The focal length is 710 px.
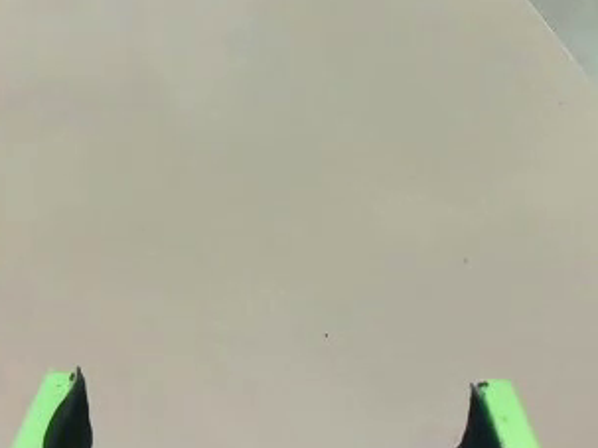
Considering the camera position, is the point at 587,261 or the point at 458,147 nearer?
the point at 587,261

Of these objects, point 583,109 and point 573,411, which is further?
point 583,109

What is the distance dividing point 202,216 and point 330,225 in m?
0.10

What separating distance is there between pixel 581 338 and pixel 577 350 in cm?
1.1

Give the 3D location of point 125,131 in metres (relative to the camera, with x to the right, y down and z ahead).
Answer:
(-0.154, -0.082, 0.612)

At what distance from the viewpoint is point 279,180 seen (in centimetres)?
58.2

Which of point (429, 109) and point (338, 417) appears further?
point (429, 109)

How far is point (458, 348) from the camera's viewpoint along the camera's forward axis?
49.4 cm

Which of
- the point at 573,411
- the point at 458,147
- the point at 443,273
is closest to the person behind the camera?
the point at 573,411

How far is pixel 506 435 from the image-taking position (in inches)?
4.76

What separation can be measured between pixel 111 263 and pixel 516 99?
1.286 feet

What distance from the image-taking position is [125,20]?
2.307 ft

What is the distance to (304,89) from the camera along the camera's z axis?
0.64 metres

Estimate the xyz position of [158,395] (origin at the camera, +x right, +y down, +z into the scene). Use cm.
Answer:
(-9.4, 11.9, 47.2)

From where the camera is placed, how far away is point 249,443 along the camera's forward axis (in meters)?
0.46

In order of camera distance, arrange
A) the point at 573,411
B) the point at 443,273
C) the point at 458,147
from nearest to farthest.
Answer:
1. the point at 573,411
2. the point at 443,273
3. the point at 458,147

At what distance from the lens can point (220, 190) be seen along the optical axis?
1.883 feet

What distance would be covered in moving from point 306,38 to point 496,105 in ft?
0.65

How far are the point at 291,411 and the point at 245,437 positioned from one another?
0.04 metres

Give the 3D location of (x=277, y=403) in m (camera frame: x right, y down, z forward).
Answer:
(-0.013, 0.122, 0.470)

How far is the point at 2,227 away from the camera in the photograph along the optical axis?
55.0cm

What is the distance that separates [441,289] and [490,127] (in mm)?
176

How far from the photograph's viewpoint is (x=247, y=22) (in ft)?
2.29
